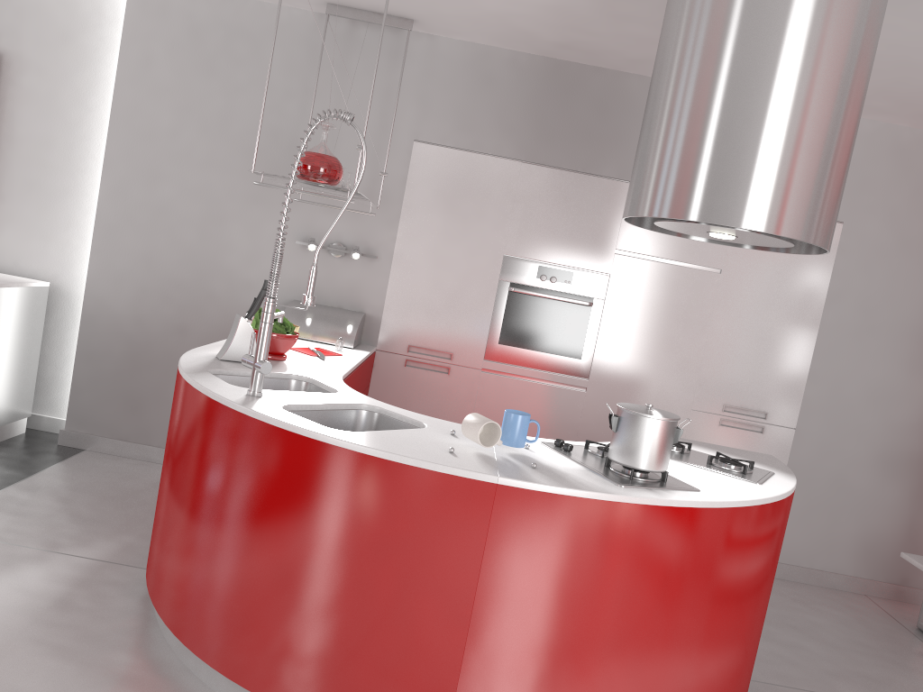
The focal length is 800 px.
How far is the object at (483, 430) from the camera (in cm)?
234.2
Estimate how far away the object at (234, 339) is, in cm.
310.1
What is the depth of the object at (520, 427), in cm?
242.1
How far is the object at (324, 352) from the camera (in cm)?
376.8
